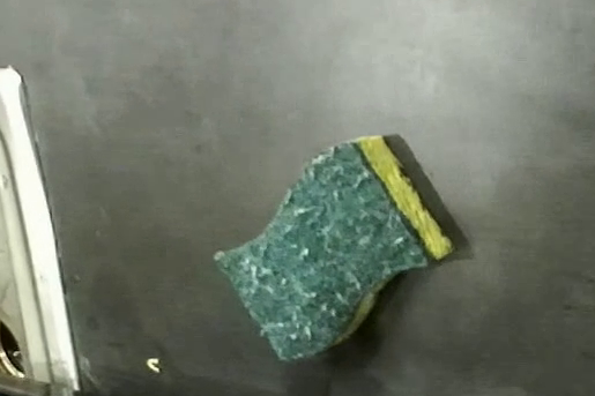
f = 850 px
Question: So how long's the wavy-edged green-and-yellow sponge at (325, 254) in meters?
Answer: 0.117m

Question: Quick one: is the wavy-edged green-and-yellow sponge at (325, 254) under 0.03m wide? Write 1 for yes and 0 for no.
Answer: 0

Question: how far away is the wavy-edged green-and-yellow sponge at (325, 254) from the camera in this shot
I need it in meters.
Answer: 0.412m

